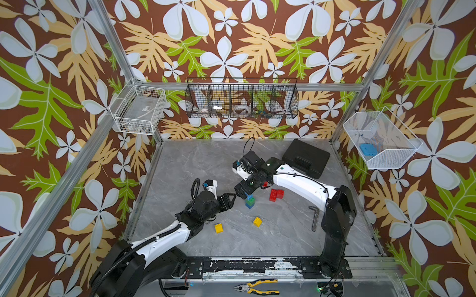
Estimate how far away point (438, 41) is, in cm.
61.8
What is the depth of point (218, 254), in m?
0.795
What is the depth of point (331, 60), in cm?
86.3
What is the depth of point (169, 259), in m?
0.616
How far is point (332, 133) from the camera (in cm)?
124.2
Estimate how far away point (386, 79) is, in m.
0.828
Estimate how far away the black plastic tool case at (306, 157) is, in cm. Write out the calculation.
Actual span: about 23.4 cm
Edges: (287, 148), (324, 166)
Span in pixels = sqrt((324 - 287)^2 + (166 - 148)^2) = 41 px
Focal length: about 180 px
Distance = focal length * actual span / span in pixels = 180 * 23.4 / 41 = 102.7 cm
